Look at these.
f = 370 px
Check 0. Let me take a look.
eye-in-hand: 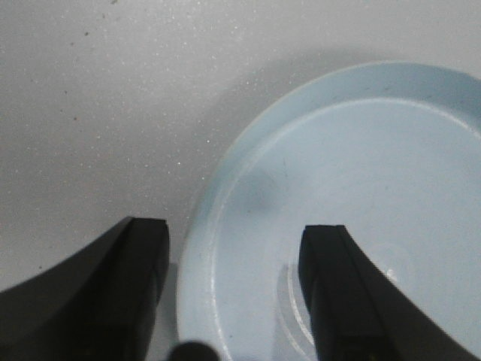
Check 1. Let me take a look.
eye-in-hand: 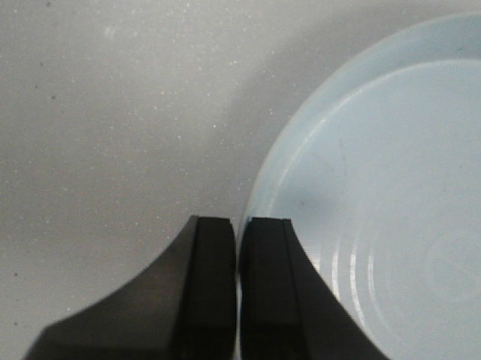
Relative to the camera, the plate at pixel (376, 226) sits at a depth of 13.7 cm.
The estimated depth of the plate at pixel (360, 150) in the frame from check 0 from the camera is 16.9 cm.
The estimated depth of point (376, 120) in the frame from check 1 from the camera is 13.6 cm.
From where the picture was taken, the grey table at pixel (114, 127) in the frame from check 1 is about 12.9 cm away.
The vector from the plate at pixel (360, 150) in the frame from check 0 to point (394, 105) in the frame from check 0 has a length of 2.6 cm.
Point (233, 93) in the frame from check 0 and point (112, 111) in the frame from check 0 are 5.2 cm apart.
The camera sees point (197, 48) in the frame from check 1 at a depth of 13.1 cm.
